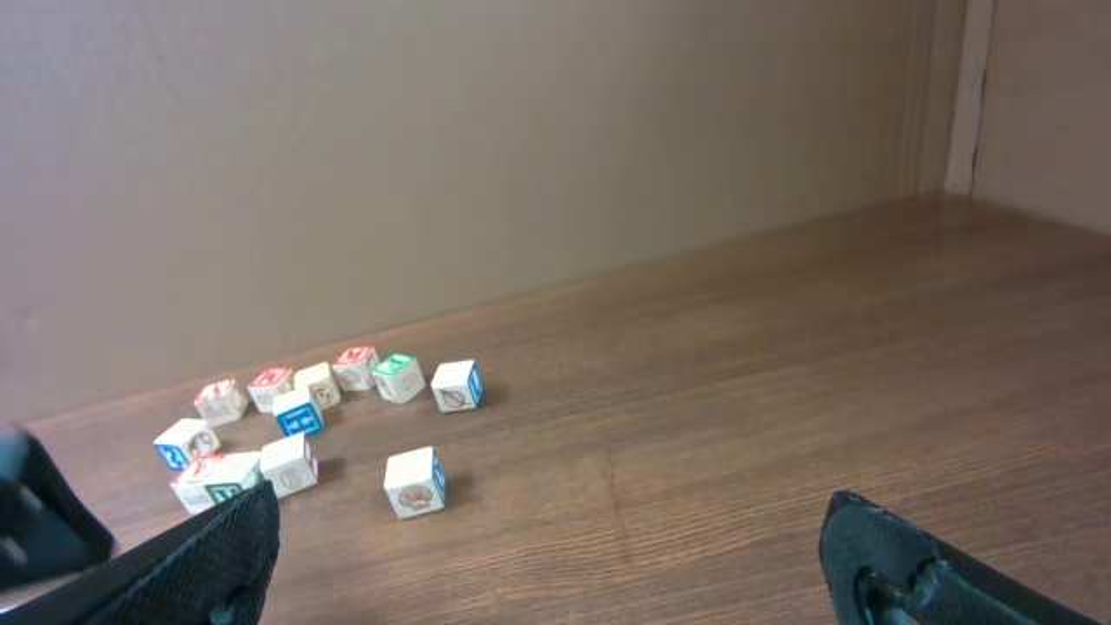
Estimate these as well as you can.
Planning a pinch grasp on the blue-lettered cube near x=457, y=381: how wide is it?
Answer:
roughly 4.0 centimetres
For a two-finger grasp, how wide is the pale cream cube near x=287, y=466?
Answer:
roughly 3.4 centimetres
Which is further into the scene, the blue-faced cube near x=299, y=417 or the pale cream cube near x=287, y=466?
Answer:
the blue-faced cube
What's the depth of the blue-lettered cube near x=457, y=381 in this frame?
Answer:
roughly 44.4 centimetres
